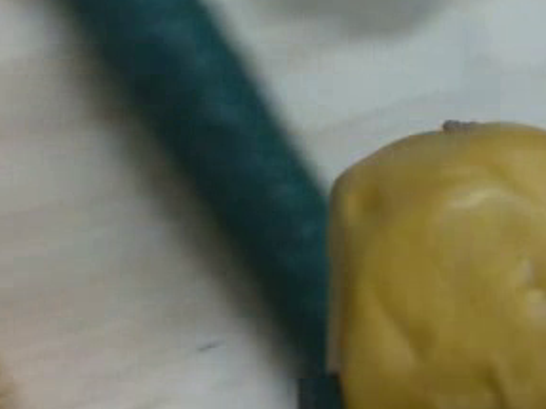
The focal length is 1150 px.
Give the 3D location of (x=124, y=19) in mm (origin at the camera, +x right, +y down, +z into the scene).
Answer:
(-44, -55, 344)

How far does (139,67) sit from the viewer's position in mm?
344

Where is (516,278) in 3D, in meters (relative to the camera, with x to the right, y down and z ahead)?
(0.034, 0.010, 0.160)

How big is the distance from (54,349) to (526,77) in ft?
0.568

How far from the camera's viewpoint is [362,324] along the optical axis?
0.164 metres

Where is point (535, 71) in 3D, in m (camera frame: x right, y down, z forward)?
(0.084, -0.043, 0.370)

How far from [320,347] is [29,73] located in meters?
0.129

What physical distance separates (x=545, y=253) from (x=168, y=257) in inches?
8.44

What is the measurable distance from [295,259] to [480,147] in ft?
0.524

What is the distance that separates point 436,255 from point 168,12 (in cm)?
19.8

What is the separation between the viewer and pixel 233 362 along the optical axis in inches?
14.17

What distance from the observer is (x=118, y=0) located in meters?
0.344

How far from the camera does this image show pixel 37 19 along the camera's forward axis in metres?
0.372

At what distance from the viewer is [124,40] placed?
13.59 inches

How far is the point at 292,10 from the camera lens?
0.372 m

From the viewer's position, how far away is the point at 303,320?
0.335 m

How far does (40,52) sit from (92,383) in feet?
0.351

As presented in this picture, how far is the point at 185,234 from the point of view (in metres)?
0.364

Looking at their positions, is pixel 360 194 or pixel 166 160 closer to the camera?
pixel 360 194

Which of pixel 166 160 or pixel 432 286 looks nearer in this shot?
pixel 432 286
